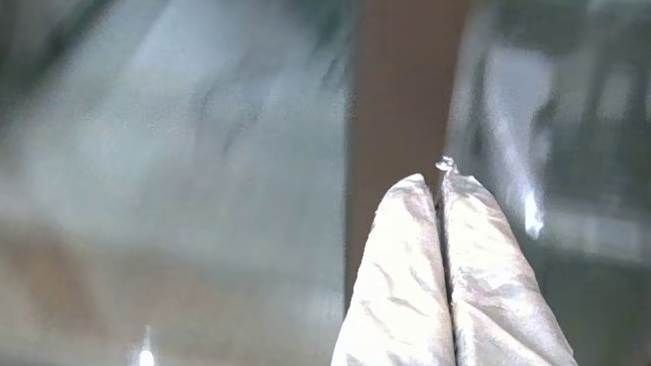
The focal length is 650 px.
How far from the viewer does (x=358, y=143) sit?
0.560 meters

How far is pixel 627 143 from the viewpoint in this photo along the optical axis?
558 millimetres

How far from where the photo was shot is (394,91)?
51.2 cm

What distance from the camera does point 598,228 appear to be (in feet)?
2.193

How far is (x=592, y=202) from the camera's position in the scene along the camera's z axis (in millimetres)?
632

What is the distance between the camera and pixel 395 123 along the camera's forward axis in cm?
53.8

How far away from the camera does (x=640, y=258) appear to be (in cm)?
71.0

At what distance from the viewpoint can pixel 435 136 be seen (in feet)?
1.776

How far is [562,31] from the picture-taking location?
1.580 feet
